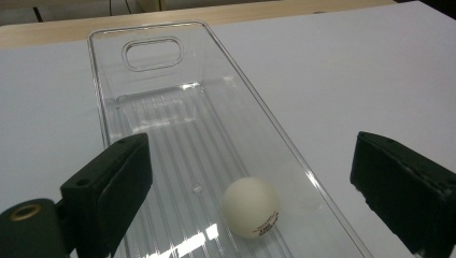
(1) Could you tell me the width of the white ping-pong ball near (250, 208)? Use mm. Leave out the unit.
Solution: 37
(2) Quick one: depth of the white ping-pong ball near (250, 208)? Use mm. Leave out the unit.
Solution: 147
